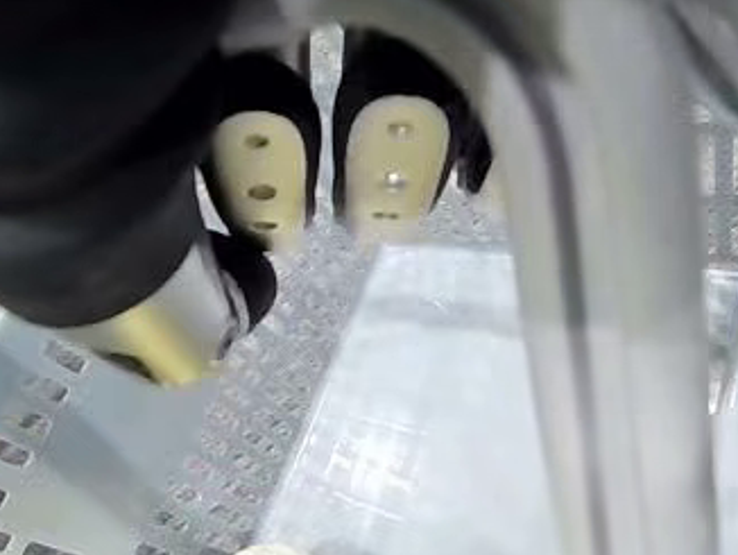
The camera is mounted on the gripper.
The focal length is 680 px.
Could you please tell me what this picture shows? It shows a close-up of black robotic fingers with cream-coloured pads above a pale, perforated surface.
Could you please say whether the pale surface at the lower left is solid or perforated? Perforated with small holes
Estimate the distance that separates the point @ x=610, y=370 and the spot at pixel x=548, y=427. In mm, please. Roughly 11 mm.
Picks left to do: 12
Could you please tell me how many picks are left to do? There are 12 picks left to do.
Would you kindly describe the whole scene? Black gripper fingers with cream pads reach in from the top and left of the view. Below them are pale surfaces with rows of small holes and a smooth, shiny whitish panel. A blurry, translucent grey shape runs down the right side.
